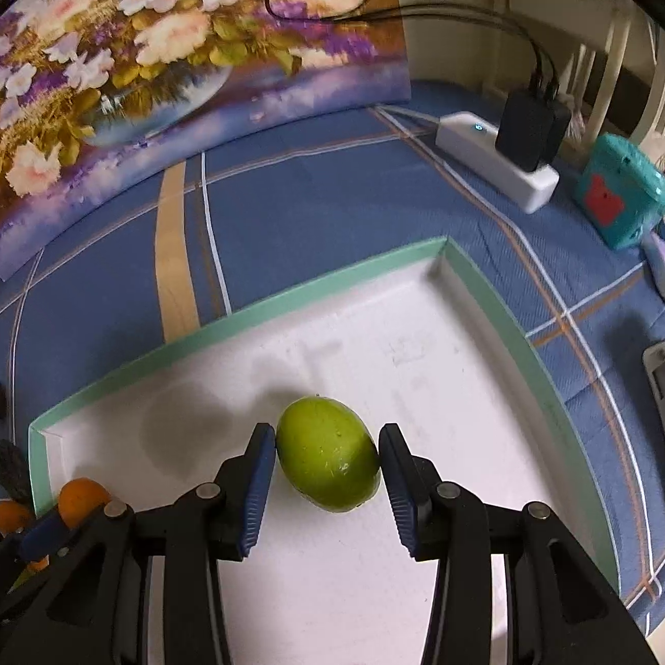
how wide the green fruit seen at x=328, y=453 is in millimeters? 36 millimeters
How far is the green fruit seen at x=328, y=453 from me, looking through this camera in millimeters? 105 millimeters
